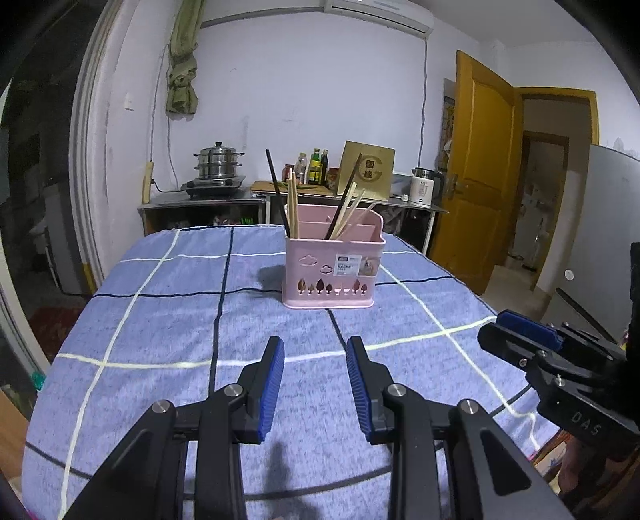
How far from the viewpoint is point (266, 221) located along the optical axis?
4.202 feet

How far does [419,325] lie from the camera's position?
1.166 feet

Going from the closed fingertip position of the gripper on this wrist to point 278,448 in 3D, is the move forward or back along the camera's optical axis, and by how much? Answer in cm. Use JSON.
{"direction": "forward", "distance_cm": 4.8}

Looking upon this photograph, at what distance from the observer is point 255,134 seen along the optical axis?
1423mm

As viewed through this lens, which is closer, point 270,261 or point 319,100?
point 270,261

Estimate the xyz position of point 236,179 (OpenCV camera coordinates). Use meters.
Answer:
(-0.459, -0.573, 1.262)

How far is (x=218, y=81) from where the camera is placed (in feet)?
3.85

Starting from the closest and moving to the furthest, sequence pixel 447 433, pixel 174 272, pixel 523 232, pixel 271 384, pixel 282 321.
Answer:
pixel 447 433
pixel 271 384
pixel 282 321
pixel 174 272
pixel 523 232

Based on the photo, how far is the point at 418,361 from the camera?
0.29 m

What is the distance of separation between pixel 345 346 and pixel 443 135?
2.01 meters

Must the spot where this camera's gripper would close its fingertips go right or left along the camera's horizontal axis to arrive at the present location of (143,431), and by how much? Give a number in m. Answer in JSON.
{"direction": "left", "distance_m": 0.055}

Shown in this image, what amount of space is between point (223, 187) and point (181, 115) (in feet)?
2.68

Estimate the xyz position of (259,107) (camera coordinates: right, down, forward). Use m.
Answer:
(-0.388, -1.166, 1.335)

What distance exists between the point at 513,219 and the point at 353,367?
3.61 m

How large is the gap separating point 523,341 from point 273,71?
1.88 metres

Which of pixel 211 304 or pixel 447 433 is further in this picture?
pixel 211 304

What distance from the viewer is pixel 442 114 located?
1453 mm

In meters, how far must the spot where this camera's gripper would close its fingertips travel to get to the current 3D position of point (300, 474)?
0.13

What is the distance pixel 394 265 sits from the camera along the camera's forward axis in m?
0.55

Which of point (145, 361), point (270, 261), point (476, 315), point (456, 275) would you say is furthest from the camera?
point (456, 275)

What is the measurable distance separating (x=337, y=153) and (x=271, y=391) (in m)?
1.75

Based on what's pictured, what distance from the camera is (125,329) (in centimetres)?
27.1

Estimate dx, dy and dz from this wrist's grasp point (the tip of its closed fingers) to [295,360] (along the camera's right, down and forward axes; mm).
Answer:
(-25, 60, 148)

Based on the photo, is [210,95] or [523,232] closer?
[210,95]

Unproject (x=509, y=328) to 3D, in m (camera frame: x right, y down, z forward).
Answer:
(0.147, 0.037, 0.143)

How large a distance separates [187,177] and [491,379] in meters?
1.89

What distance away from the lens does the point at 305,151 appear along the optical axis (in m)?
1.53
